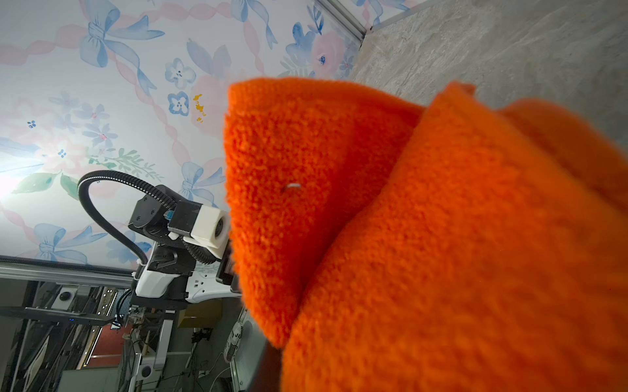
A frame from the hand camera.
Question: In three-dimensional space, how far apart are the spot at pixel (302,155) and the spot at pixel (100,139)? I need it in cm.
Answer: 75.9 centimeters.

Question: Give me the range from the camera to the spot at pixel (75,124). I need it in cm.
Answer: 55.7 centimeters.

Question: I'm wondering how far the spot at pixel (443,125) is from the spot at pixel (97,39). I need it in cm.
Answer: 78.7 centimeters.

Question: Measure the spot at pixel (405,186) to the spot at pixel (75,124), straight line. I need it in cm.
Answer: 79.6 centimeters.

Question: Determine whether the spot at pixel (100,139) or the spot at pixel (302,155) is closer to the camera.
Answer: The spot at pixel (302,155).

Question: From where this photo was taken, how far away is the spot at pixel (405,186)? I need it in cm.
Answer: 6.2 centimeters.

